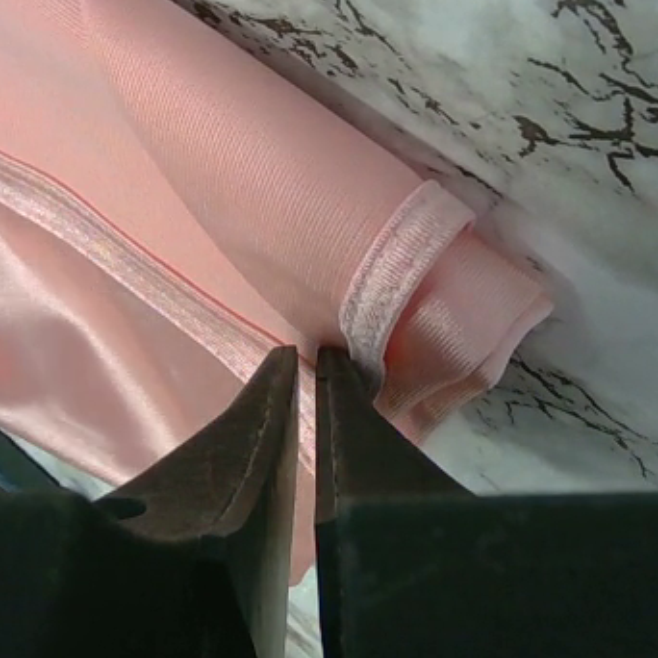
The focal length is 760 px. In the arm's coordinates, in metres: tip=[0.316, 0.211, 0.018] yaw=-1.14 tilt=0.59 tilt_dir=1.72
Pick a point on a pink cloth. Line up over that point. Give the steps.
Pink cloth: pixel (72, 212)
Where the gripper would land: (328, 343)
Gap right in the picture ≈ -0.062 m
Gap up in the picture ≈ 0.014 m
Picture right, in the arm's axes = (cos(yaw), sin(yaw)) = (cos(-1.14), sin(-1.14)) = (0.418, -0.909)
Picture up, in the arm's axes = (-sin(yaw), cos(yaw)) = (0.909, 0.418)
Move = gap right * picture right + gap up * picture up = -0.062 * (0.418, -0.909) + 0.014 * (0.909, 0.418) = (-0.013, 0.062) m
New position = tip + move = (0.316, 0.211) + (-0.013, 0.062) = (0.303, 0.273) m
Distance to move = sqrt((-0.013)^2 + 0.062^2) = 0.063 m
Already lined up (within 0.02 m)? 0.063 >= 0.02, so no
